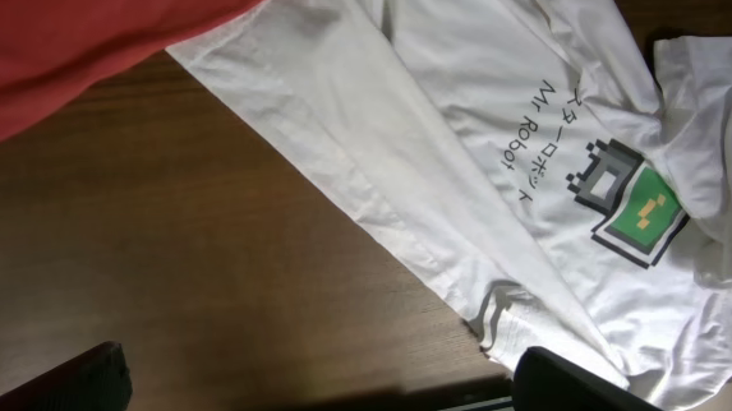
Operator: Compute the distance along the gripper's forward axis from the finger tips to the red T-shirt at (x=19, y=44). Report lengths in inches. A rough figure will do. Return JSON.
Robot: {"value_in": 10}
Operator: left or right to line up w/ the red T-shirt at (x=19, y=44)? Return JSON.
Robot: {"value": "left"}
